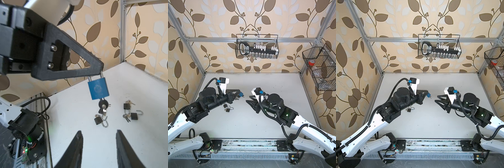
Who is nearer to the camera, the surface at <90, 132> or the blue padlock seen at <98, 88>?

blue padlock seen at <98, 88>

depth from camera for the surface at <125, 78>
In millimetres, please. No need to be exact. Digits only.

635

Camera distance of the surface at <45, 16>? In millimetres, please. No need to be exact. Digits only.

128

How far apart are the surface at <0, 160> and the blue padlock seen at <98, 88> in real space, point to point? In millimetres, please. No need to be exact. Digits only.

552

